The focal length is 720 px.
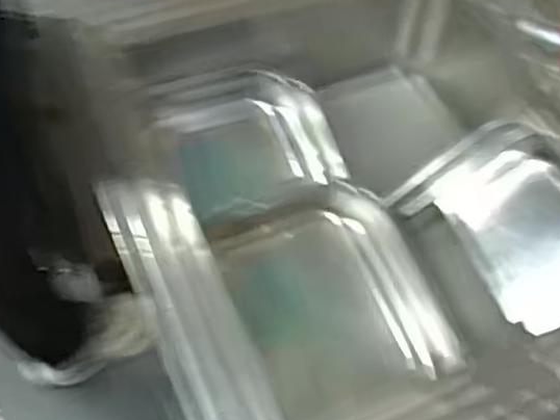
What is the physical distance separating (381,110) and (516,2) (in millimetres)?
327

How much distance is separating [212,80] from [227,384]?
1.721ft

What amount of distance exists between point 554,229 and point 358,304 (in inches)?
10.57

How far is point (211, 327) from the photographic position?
2.275 feet

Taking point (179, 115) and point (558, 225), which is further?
point (179, 115)

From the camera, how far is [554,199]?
89.9 centimetres

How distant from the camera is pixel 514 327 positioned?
0.92 metres

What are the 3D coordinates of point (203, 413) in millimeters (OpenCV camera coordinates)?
(-68, 182, 647)

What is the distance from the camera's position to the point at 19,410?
1383mm

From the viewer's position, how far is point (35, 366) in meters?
1.40

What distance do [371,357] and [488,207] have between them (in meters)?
0.26

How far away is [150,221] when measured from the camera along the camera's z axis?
0.75 meters

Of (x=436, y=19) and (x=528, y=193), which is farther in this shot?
(x=436, y=19)

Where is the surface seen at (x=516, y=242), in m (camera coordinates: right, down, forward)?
(0.312, 0.043, 0.933)

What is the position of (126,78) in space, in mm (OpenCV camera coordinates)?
(-200, -172, 936)

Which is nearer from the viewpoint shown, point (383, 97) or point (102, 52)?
point (102, 52)

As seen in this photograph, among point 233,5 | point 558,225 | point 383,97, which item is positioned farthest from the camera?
point 383,97

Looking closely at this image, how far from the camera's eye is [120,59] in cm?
91.1

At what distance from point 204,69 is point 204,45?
35 millimetres

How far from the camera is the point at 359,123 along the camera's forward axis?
116.1 cm

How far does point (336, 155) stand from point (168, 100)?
0.26 meters

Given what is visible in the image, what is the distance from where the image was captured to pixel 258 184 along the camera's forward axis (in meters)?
1.07

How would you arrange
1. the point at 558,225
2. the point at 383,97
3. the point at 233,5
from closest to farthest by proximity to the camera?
the point at 558,225 → the point at 233,5 → the point at 383,97
